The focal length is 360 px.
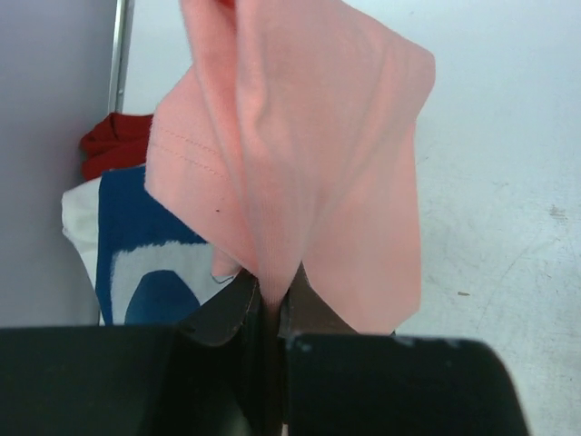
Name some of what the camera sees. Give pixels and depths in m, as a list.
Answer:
- salmon-pink t-shirt [300, 155]: 0.134 m

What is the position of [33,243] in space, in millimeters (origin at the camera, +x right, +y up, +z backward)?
(-240, -20, -332)

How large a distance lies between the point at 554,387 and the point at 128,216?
0.450 metres

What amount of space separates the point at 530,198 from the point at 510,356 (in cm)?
16.8

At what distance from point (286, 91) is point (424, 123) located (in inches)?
11.59

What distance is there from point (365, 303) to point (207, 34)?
0.170 metres

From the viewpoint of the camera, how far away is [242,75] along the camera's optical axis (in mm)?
125

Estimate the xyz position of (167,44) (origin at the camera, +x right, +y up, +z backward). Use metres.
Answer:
(-0.137, 0.201, -0.400)

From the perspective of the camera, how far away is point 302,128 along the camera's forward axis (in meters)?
0.139

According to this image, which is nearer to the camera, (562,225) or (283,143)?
(283,143)

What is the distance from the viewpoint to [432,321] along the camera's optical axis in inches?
14.80

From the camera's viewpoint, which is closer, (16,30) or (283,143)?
(283,143)

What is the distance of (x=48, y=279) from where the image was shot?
35.4cm

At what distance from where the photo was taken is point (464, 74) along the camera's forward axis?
1.255 ft

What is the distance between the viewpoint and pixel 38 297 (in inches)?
13.49

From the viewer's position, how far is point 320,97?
0.152m

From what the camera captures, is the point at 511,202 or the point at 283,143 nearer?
the point at 283,143

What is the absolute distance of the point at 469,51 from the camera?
1.257 feet
